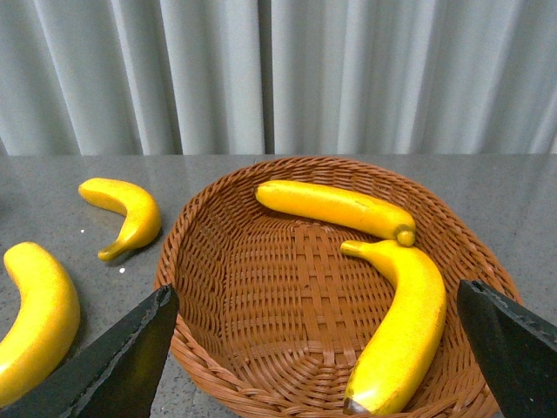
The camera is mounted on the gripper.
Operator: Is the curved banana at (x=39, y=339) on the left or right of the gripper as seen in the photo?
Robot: left
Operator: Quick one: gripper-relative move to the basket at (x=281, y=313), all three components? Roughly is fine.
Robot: left 1cm, down 15cm, forward 13cm
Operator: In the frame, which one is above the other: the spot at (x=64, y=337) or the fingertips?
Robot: the fingertips
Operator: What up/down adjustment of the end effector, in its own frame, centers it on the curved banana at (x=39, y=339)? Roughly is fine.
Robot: down 13cm
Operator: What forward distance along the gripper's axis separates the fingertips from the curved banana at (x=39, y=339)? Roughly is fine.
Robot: 9cm
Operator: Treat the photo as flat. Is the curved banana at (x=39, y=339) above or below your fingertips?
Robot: below
